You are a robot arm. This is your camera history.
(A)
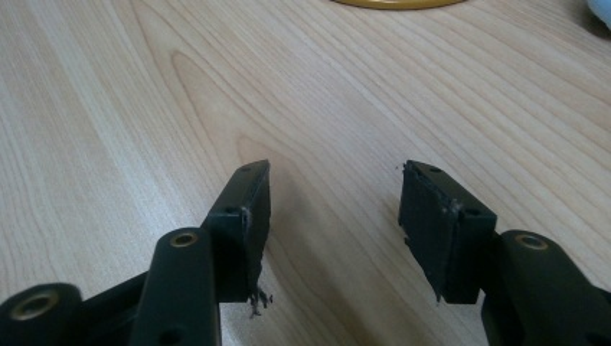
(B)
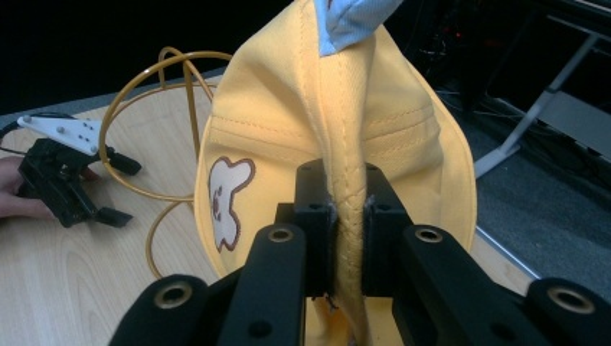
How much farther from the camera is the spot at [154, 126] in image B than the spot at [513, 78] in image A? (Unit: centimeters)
42.9 cm

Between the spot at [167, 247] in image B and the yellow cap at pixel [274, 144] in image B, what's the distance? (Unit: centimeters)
about 34.0 cm

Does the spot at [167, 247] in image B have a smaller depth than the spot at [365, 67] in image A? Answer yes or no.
no

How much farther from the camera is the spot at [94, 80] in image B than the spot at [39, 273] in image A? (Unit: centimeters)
122.7 cm

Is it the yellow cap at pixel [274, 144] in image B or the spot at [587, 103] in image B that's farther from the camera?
the spot at [587, 103] in image B

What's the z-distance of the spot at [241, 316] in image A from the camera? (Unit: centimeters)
about 10.1 cm

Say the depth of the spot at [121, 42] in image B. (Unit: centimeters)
about 129.0 cm

